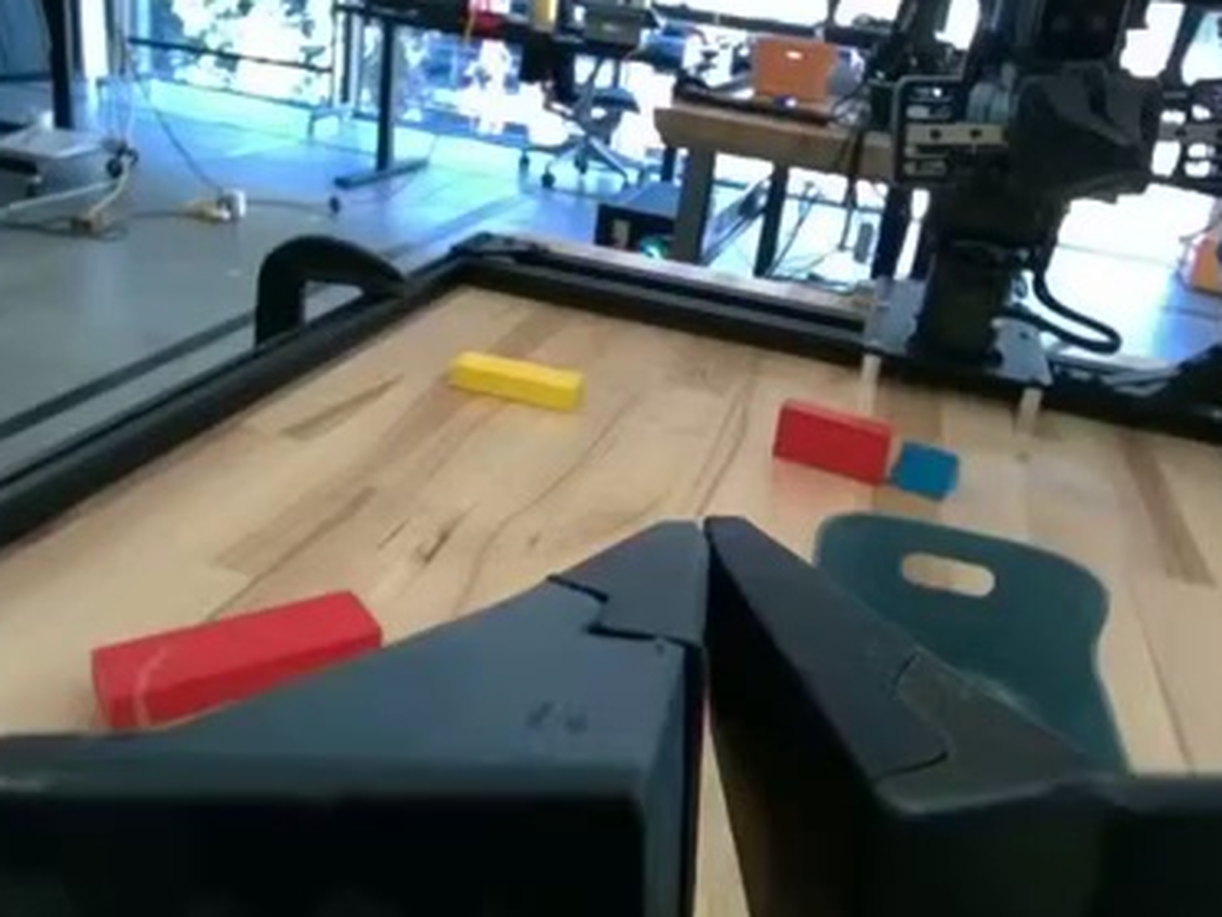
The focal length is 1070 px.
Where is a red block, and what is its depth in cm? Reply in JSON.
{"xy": [175, 672], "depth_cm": 34.2}
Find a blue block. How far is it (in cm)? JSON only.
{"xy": [927, 471], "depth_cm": 57.5}
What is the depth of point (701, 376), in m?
0.694
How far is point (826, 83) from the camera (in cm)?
234.6
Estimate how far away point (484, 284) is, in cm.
81.4
